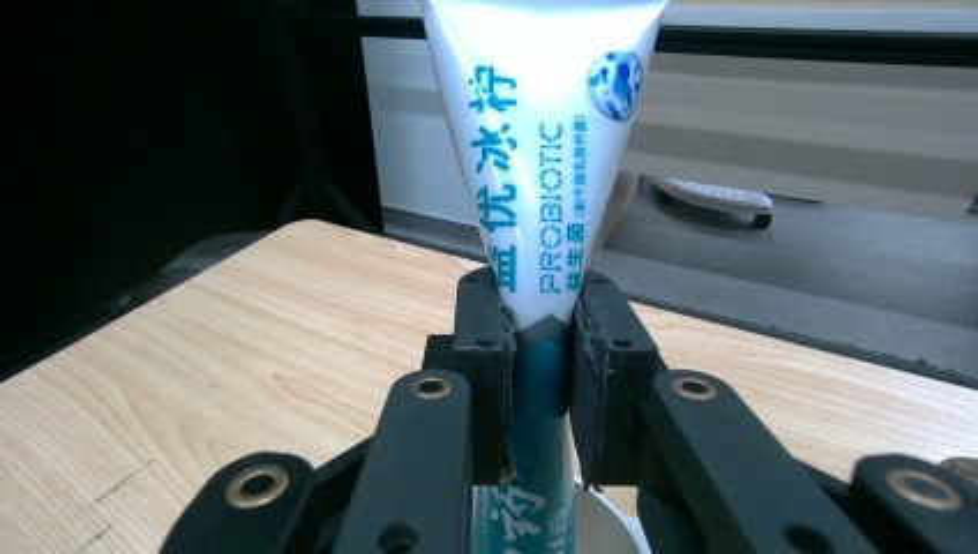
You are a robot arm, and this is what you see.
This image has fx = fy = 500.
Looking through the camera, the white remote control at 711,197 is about 171.5 cm away.
